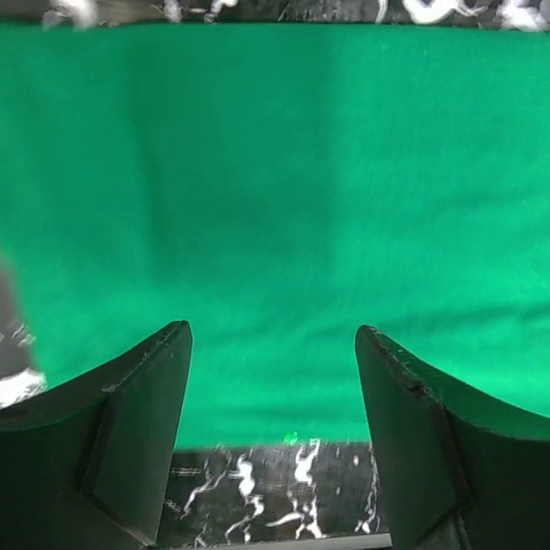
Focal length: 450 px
From the tips of the fingers, how far forward along the approach axis is the green cloth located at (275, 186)? Measure in inches.
Answer:
1.8 inches
